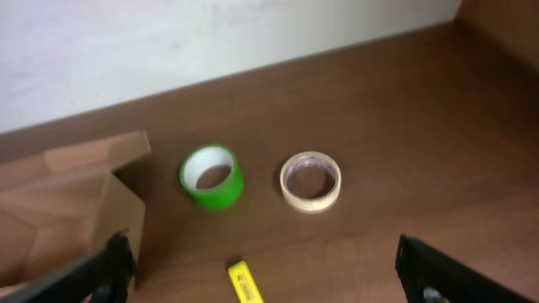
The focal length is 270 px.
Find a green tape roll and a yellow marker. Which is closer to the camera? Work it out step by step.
Green tape roll: at (216, 198), depth ≈ 40.0 cm
Yellow marker: at (242, 279), depth ≈ 34.5 cm
Compare the depths: 34.5 < 40.0
Closer: yellow marker
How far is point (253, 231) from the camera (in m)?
0.398
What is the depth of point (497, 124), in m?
0.447
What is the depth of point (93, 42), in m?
0.512
